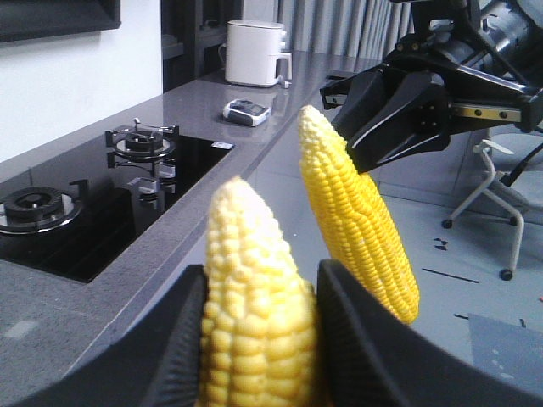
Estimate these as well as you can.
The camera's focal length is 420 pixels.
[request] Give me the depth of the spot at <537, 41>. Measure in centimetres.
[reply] 33.0 centimetres.
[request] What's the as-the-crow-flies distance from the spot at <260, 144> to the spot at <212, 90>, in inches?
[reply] roughly 26.0 inches
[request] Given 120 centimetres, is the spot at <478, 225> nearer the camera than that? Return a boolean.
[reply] false
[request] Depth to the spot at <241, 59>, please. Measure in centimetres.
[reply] It's roughly 187.2 centimetres from the lens.
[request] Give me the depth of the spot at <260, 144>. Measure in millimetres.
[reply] 1230 millimetres, roughly.
